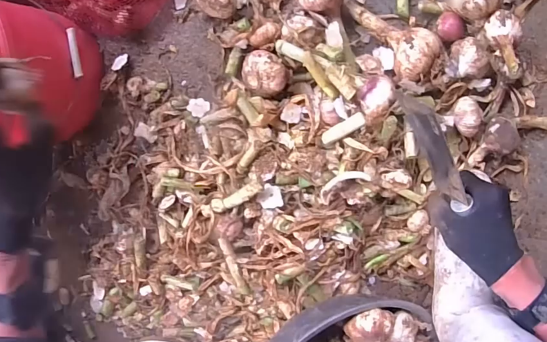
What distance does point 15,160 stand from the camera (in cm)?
22.5

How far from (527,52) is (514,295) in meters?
0.32

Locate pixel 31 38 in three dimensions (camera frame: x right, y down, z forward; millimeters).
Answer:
(-277, -153, 377)

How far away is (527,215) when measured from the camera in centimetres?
47.7

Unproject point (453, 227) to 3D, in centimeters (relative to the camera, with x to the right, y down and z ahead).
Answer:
(17.1, 5.4, 34.8)

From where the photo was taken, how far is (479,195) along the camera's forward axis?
343mm

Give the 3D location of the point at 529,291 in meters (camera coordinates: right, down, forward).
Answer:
(0.240, 0.113, 0.301)

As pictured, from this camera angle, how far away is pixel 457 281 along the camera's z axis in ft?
1.40

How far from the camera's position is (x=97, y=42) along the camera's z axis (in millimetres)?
530

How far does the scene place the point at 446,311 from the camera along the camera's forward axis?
1.382 feet

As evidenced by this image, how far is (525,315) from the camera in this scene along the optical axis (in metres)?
0.30

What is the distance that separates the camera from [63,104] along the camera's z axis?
0.45 metres

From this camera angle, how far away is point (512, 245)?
1.071 feet
